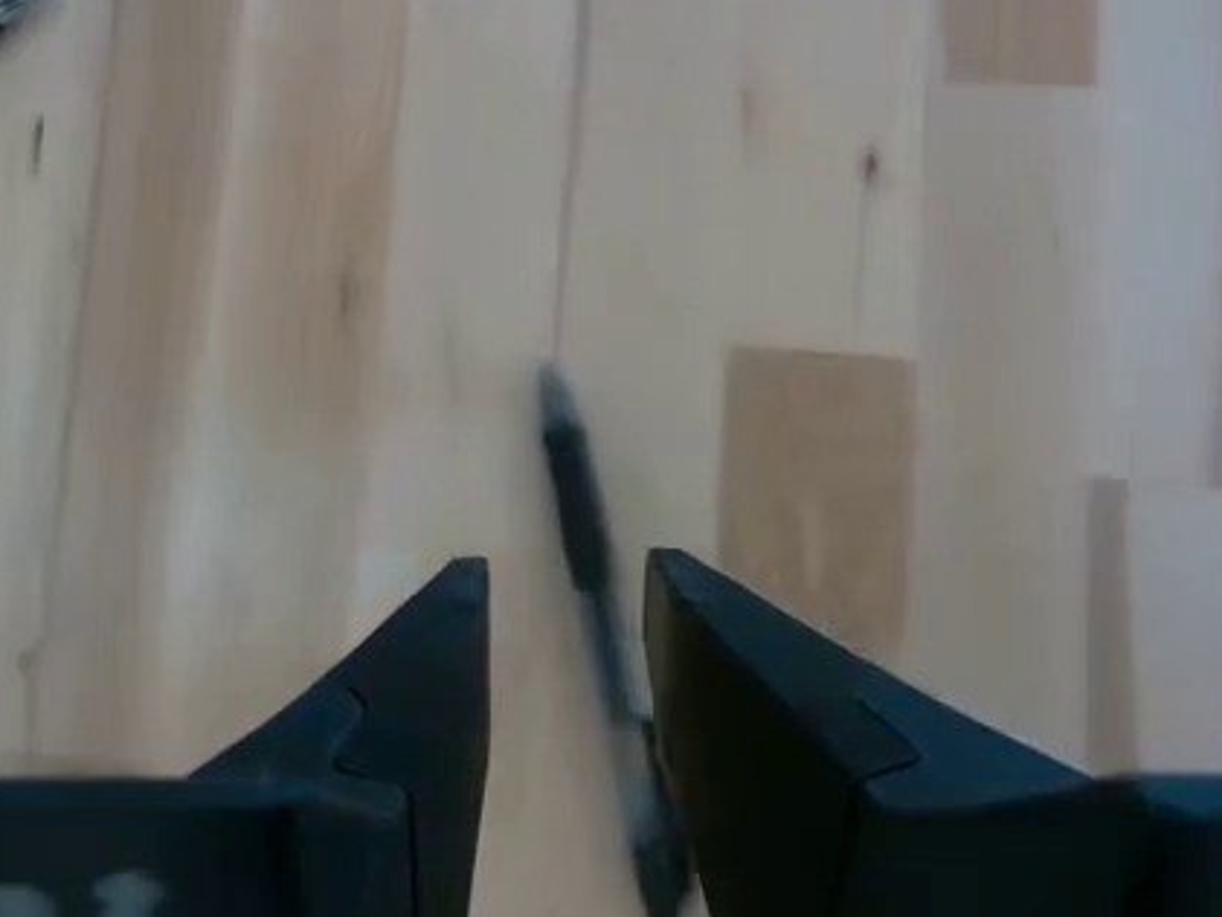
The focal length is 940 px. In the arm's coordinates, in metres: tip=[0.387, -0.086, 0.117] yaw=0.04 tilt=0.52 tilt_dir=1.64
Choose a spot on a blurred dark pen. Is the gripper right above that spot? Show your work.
Blurred dark pen: at (590, 581)
Going straight down, the gripper lands at: (526, 592)
Offset right in the picture: about 0.016 m
Offset up in the picture: about 0.003 m
Picture right, in the arm's axes = (cos(yaw), sin(yaw)) = (cos(0.04), sin(0.04)) = (0.999, 0.040)
Picture up, in the arm's axes = (-sin(yaw), cos(yaw)) = (-0.040, 0.999)
Move = offset right * picture right + offset up * picture up = 0.016 * (0.999, 0.040) + 0.003 * (-0.040, 0.999) = (0.016, 0.004) m
New position = tip + move = (0.387, -0.086) + (0.016, 0.004) = (0.403, -0.082) m
Distance to move = sqrt(0.016^2 + 0.004^2) = 0.016 m
Lined up (within 0.02 m)? 0.016 < 0.02, so yes
